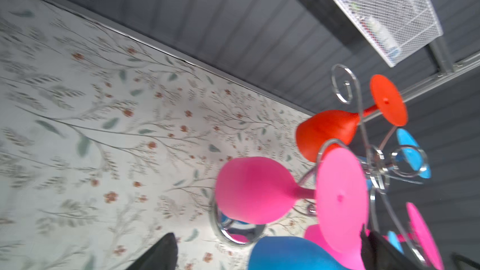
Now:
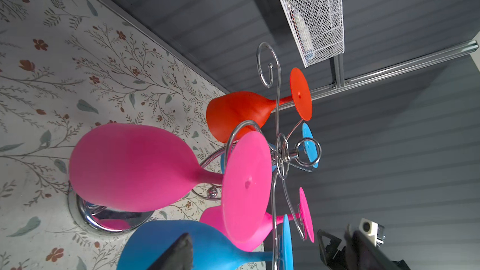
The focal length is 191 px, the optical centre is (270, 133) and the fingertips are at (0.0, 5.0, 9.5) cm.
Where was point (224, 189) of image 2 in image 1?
[319, 203]
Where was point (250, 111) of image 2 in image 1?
[335, 128]
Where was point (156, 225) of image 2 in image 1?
[270, 240]
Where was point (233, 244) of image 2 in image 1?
[338, 262]
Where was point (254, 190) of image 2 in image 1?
[348, 204]
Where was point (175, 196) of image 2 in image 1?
[281, 211]
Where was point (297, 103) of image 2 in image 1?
[384, 110]
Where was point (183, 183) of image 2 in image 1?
[287, 200]
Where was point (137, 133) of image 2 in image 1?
[249, 163]
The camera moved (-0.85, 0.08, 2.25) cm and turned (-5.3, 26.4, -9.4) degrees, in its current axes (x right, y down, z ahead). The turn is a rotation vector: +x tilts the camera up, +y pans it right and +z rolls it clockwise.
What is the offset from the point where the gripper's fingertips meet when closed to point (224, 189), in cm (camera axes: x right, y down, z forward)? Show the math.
In image 1: (319, 203)
Lens distortion: small
With the camera's turn undone = (319, 203) rotated by (5.3, -26.4, 9.4) degrees = (219, 183)
Disparity in y = 183 - 189 = -6 px, too small to triangulate
Depth by eye ≈ 11.5 cm
Right of the camera ≈ -2.7 cm
Down from the camera ≈ 3.2 cm
From the fingertips = (right, down, depth) - fingertips = (-2.7, 3.2, 11.5) - (0.0, 5.0, 9.5) = (-2.7, -1.8, 2.0) cm
Would the fingertips close on that exact spot? no
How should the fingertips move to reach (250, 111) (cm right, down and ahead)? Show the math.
In image 1: (335, 128)
Lens distortion: small
With the camera's turn undone = (335, 128) rotated by (5.3, -26.4, 9.4) degrees = (246, 114)
Disparity in x = 246 - 250 = -4 px, too small to triangulate
Depth by eye ≈ 30.9 cm
Right of the camera ≈ -3.2 cm
Down from the camera ≈ -3.4 cm
From the fingertips = (right, down, depth) - fingertips = (-3.2, -3.4, 30.9) - (0.0, 5.0, 9.5) = (-3.2, -8.4, 21.4) cm
Would the fingertips close on that exact spot? no
